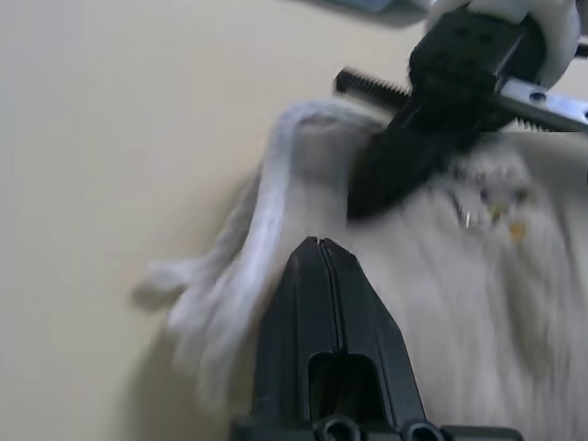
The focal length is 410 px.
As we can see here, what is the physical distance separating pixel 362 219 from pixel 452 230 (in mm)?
48

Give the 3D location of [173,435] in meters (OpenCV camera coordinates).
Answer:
(-0.042, 0.076, 0.139)

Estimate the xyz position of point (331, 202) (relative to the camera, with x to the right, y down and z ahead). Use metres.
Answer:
(0.019, -0.009, 0.209)

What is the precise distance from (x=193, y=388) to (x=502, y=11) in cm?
21.8

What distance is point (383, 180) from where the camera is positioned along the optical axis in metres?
0.200

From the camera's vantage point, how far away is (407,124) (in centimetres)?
20.0

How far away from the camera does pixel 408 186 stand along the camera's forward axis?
20.1 cm

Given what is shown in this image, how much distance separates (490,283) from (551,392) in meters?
0.052

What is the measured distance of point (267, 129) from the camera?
25.3cm

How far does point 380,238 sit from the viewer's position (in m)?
0.200

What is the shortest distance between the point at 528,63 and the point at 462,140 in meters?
0.048

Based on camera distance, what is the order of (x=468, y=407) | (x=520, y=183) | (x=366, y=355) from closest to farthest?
1. (x=366, y=355)
2. (x=468, y=407)
3. (x=520, y=183)

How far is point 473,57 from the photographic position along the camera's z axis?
190 millimetres

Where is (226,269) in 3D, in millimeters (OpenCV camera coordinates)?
(-29, 21, 175)

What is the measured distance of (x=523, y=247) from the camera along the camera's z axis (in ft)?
0.677

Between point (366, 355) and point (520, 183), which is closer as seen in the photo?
point (366, 355)

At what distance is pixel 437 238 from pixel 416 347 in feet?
0.205

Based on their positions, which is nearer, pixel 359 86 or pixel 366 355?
pixel 366 355

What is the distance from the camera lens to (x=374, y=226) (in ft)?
0.667

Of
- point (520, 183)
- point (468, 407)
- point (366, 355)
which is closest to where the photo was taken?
point (366, 355)

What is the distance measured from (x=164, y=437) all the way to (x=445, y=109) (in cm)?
18.8

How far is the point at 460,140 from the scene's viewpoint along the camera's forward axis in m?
0.209

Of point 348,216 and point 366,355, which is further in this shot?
point 348,216
